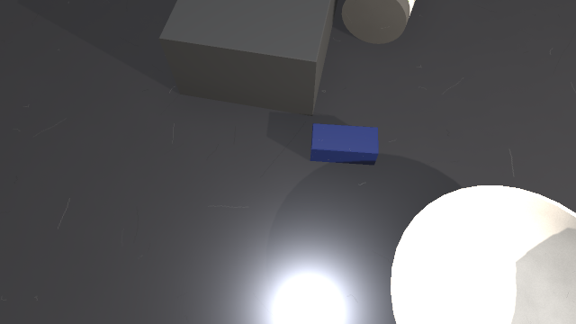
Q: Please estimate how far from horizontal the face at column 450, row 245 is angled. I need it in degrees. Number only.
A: 37
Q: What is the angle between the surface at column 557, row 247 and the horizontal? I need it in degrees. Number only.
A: 50
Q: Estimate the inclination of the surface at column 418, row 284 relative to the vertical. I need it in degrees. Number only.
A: 49
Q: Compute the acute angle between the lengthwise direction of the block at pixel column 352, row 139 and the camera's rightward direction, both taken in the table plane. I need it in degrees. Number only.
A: 5
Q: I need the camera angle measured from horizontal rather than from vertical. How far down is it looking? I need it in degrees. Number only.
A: 61
